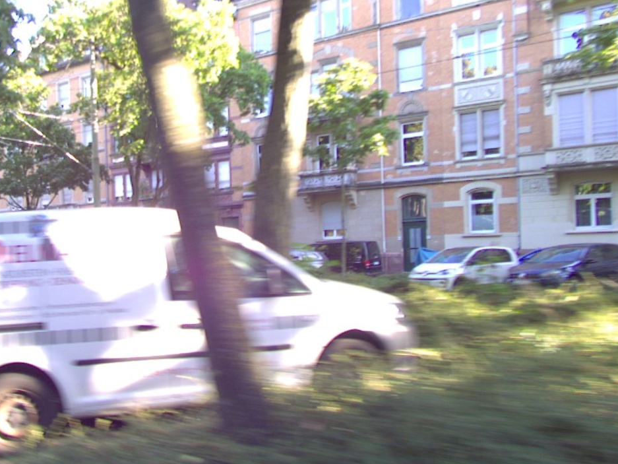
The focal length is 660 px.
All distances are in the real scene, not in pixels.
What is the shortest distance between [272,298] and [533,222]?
99.4 ft

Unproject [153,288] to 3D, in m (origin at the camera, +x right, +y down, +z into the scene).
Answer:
(-1.16, 0.41, 4.81)

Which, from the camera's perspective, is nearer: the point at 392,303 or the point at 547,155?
the point at 392,303

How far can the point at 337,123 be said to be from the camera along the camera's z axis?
125 feet

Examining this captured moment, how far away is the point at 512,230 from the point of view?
3411 cm

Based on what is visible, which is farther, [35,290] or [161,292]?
[161,292]

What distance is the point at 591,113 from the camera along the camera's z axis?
31.9m

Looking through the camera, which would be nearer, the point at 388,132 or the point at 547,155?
the point at 388,132

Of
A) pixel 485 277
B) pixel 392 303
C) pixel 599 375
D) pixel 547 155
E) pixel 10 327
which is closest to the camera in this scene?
pixel 10 327

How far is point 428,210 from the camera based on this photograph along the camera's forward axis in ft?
135

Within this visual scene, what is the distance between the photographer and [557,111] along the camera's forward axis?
32451 millimetres

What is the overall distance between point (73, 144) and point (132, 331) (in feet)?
101

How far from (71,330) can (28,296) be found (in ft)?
1.28

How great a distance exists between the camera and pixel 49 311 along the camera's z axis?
448 centimetres

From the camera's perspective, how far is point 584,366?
4.81 m

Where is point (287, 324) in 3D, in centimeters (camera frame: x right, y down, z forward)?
(-17, 71, 522)

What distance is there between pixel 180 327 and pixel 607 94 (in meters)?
30.7

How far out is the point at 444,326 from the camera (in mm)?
7155

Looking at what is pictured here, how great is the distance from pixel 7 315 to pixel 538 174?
31855 millimetres

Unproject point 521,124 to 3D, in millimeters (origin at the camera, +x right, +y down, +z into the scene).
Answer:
(9675, -4863, 33950)

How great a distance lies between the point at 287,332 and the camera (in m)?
5.22

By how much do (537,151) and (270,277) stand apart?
30.5 m

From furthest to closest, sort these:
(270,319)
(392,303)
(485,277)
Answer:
(485,277) > (392,303) > (270,319)
